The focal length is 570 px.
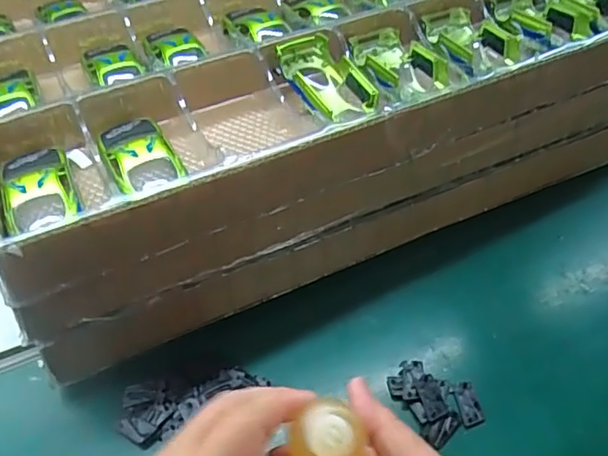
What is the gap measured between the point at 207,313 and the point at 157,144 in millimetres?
142

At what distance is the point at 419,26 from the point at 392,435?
40.0 cm

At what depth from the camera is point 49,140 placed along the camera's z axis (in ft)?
1.557

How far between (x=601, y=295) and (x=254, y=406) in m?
0.366

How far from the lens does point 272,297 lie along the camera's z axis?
0.502 meters

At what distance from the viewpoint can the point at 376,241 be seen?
0.514 meters

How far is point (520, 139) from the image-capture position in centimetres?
52.6

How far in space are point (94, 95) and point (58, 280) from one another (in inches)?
6.67

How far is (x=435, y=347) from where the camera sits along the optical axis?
47.5 centimetres

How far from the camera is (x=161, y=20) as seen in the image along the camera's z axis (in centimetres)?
59.5

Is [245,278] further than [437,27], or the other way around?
[437,27]

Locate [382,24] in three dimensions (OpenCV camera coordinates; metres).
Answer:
(0.076, -0.197, 0.553)

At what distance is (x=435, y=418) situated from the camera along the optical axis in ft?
1.394

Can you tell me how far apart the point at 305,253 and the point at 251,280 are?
0.052 metres

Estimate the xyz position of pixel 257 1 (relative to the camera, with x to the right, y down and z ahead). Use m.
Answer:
(-0.050, -0.245, 0.617)

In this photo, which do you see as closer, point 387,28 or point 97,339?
point 97,339

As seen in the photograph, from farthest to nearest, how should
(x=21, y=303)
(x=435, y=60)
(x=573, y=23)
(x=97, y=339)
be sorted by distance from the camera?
1. (x=573, y=23)
2. (x=435, y=60)
3. (x=97, y=339)
4. (x=21, y=303)

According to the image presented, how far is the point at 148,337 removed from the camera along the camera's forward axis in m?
0.451

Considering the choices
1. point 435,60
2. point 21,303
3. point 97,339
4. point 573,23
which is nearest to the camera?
point 21,303

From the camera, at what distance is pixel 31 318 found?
1.300ft

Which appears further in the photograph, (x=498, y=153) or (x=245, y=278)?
(x=498, y=153)

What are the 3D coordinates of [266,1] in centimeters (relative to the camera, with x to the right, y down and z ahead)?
(-4.1, -24.4, 61.7)

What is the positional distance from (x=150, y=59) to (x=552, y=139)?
1.319 feet
